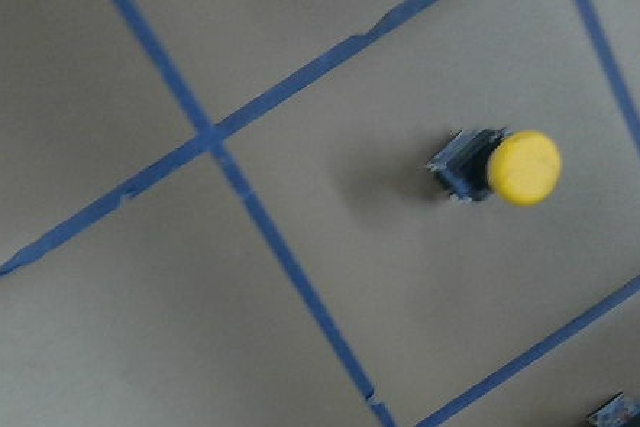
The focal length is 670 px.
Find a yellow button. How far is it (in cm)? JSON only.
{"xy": [523, 170], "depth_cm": 34.0}
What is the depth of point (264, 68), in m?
0.384
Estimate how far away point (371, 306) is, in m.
0.431
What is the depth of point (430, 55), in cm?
39.9
